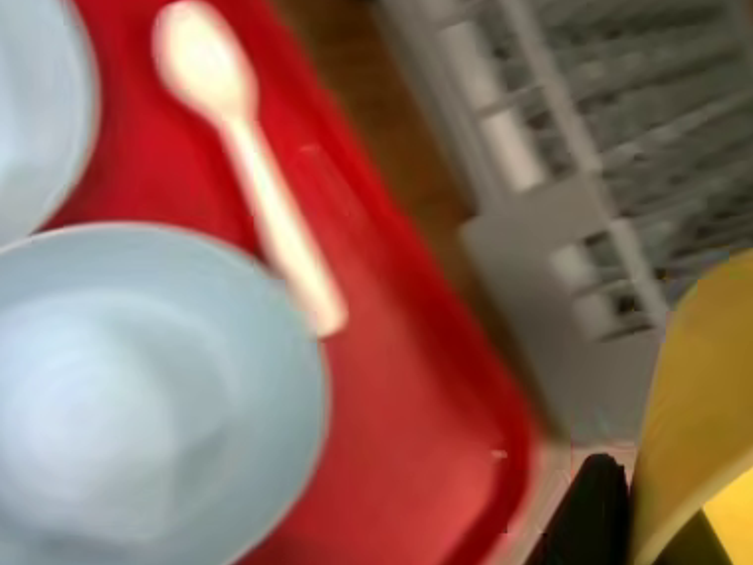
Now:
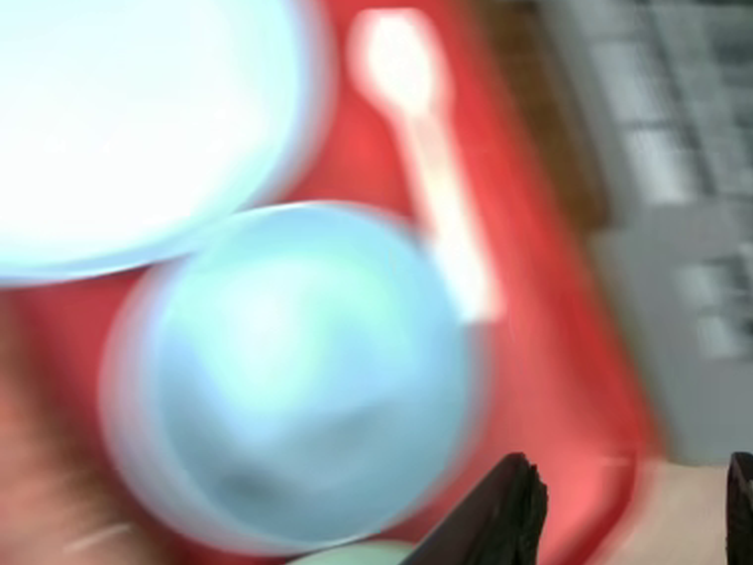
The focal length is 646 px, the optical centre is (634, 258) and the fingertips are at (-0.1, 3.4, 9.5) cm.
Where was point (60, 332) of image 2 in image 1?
out of view
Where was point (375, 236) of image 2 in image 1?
[190, 255]
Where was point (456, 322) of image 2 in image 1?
[306, 336]
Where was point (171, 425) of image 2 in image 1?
out of view
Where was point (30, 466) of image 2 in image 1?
out of view
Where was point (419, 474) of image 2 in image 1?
[277, 498]
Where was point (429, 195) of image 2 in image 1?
[259, 202]
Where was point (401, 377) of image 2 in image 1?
[243, 401]
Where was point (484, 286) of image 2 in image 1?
[323, 292]
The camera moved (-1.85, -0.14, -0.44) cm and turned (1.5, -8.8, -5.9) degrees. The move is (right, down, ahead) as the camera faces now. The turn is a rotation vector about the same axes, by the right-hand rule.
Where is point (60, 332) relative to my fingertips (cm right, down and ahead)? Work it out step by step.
Match in image 1: out of view, so can't triangulate
Depth by eye ≈ 21.1 cm
Right of the camera ≈ -19.0 cm
Down from the camera ≈ 2.4 cm
From the fingertips = (right, down, depth) - fingertips = (-19.0, 2.4, 21.1) - (-0.1, 3.4, 9.5) = (-18.9, -1.0, 11.6) cm
Would the fingertips close on that exact spot? no
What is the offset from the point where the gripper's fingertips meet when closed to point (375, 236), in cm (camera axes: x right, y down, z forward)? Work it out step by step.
Match in image 1: (190, 255)
Lens distortion: too large to triangulate
Depth by eye ≈ 25.6 cm
Right of the camera = (x - centre x) * depth / focal length = (375 - 634) * 25.6 / 646 = -10.3 cm
Down from the camera = (y - centre y) * depth / focal length = (236 - 258) * 25.6 / 646 = -0.9 cm
From the fingertips = (right, down, depth) - fingertips = (-10.3, -0.9, 25.6) - (-0.1, 3.4, 9.5) = (-10.2, -4.3, 16.1) cm
Would the fingertips close on that exact spot? no
